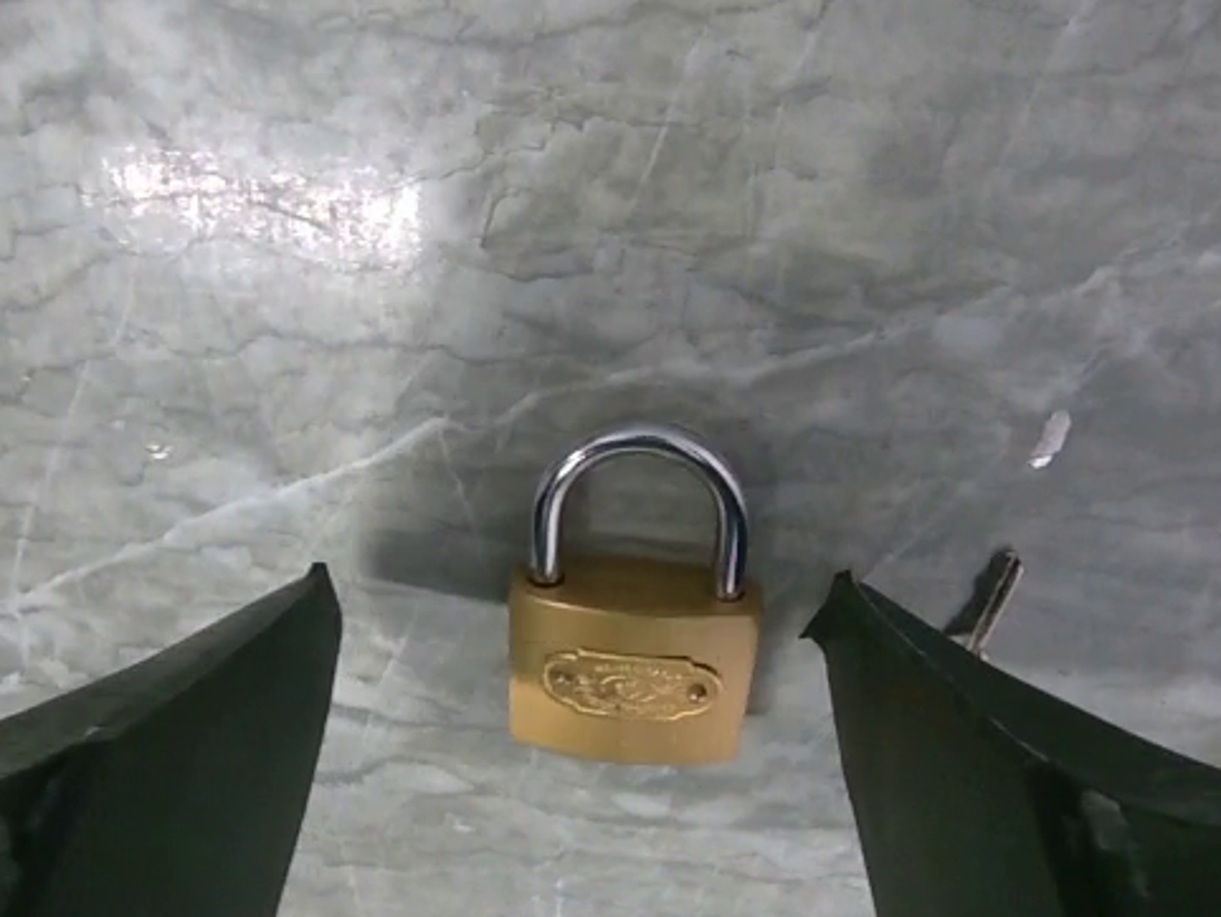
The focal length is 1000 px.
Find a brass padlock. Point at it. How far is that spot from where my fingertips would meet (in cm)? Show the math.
Where the fingertips would meet: pixel (578, 600), depth: about 14.9 cm
Brass padlock: pixel (632, 647), depth: about 14.4 cm
Ahead = object depth - fingertip depth = 14.4 - 14.9 = -0.5 cm
Right of the fingertips: about 0.8 cm
Down from the fingertips: about 0.6 cm
Straight-line distance = sqrt(ahead^2 + right^2 + down^2) = sqrt((-0.5)^2 + 0.8^2 + 0.6^2) = 1.1 cm
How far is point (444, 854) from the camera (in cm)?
19.5
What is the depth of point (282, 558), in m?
0.16
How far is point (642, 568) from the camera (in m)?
0.15
